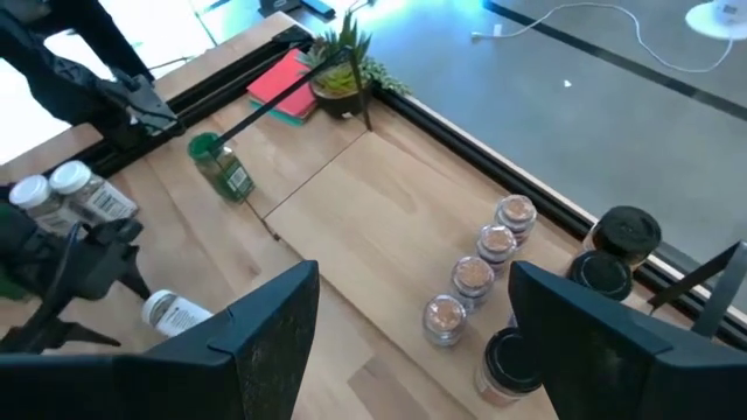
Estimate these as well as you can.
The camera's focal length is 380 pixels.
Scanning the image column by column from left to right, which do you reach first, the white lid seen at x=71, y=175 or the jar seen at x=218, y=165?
the white lid
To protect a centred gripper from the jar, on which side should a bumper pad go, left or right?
left
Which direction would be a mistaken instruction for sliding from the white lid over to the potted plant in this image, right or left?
left
